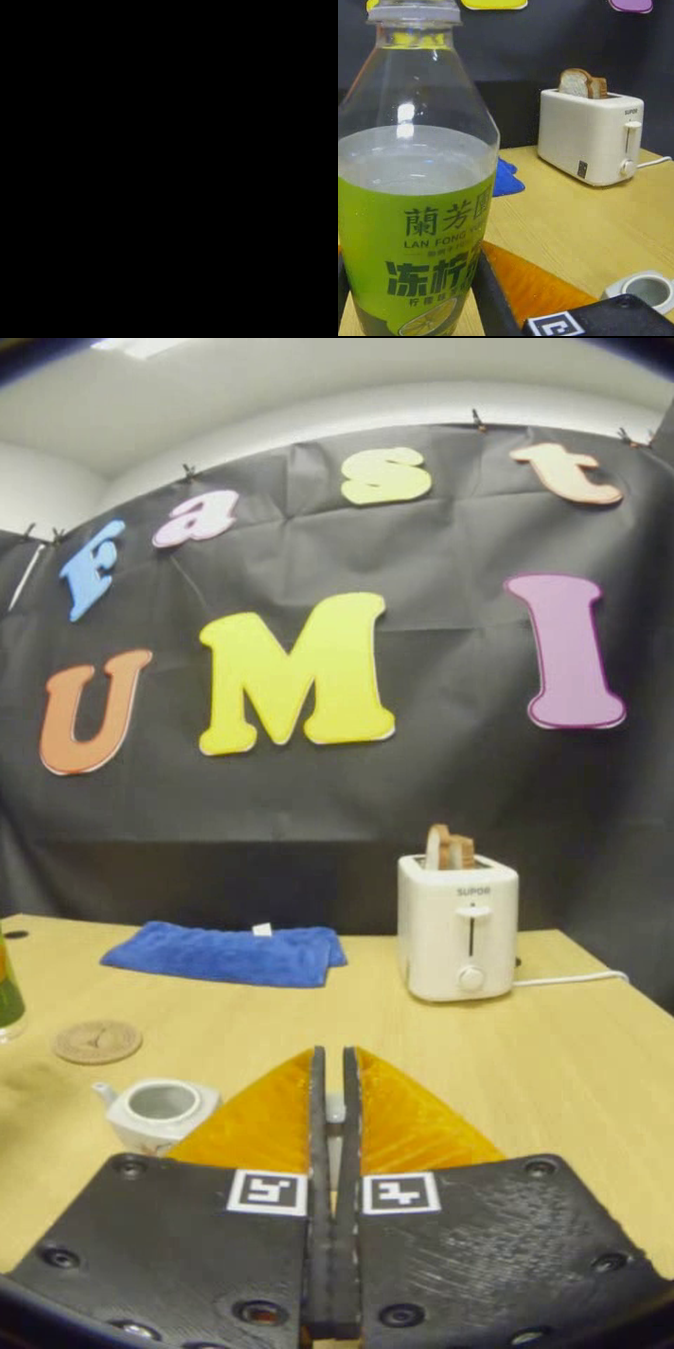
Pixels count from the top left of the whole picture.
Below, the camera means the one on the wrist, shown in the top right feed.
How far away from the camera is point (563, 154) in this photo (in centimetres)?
54.6

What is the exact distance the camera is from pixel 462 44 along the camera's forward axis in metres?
0.550

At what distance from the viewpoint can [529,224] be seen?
393mm

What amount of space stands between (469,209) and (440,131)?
3.0 cm

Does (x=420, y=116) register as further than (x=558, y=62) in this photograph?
No

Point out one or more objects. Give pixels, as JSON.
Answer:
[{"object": "green-labelled water bottle", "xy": [413, 195]}, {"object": "teapot", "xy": [647, 290]}]

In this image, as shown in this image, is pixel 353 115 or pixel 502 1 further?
pixel 502 1

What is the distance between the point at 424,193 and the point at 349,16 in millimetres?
565

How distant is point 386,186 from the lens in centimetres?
8.0

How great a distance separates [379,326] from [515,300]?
0.067 metres

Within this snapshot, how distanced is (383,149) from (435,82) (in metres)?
0.029

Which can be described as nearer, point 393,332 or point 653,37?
point 393,332

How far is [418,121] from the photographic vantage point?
8.4cm

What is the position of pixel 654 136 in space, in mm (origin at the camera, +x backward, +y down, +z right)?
(-738, -72, 410)

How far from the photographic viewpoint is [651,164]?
23.68 inches

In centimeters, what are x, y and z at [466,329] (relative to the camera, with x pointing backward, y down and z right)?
(-22.6, 15.9, -2.0)

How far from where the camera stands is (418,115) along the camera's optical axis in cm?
8.4

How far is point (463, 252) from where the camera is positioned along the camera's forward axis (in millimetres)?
105
